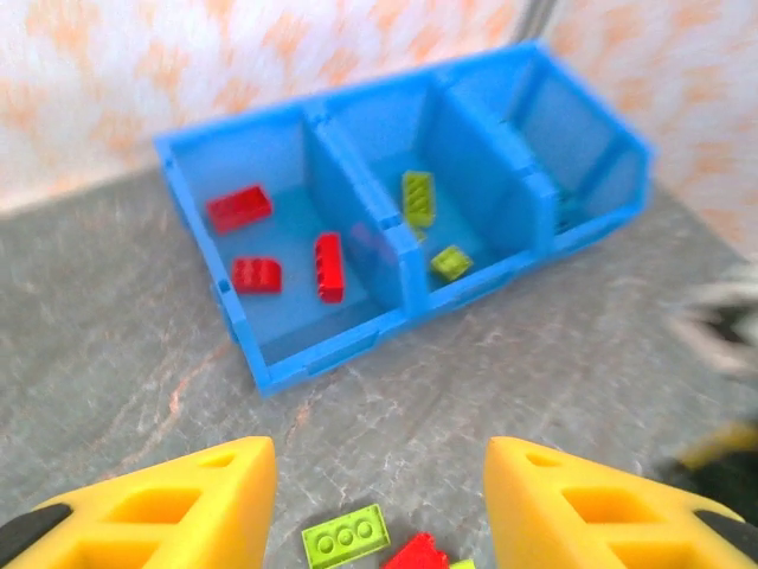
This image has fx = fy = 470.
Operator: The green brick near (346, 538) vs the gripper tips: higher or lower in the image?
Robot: In the image, the green brick near (346, 538) appears lower than the gripper tips.
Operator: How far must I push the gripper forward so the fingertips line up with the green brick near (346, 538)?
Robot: It's 17.1 centimeters.
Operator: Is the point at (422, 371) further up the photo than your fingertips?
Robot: Yes.
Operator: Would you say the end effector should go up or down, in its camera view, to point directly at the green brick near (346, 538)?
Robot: Down from the camera's view.
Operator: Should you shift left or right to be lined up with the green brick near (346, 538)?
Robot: I'd say left.
